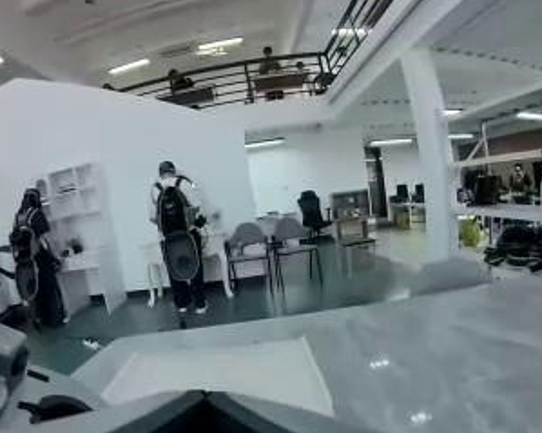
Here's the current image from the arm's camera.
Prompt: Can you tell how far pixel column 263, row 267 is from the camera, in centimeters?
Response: 339.2

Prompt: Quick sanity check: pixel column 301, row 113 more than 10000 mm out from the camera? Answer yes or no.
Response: no

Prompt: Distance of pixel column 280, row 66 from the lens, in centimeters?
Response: 481.7

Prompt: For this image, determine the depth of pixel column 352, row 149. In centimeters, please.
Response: 506.0

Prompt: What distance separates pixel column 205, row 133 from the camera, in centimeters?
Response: 332.1

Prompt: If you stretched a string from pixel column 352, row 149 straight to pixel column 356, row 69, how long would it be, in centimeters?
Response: 164.3

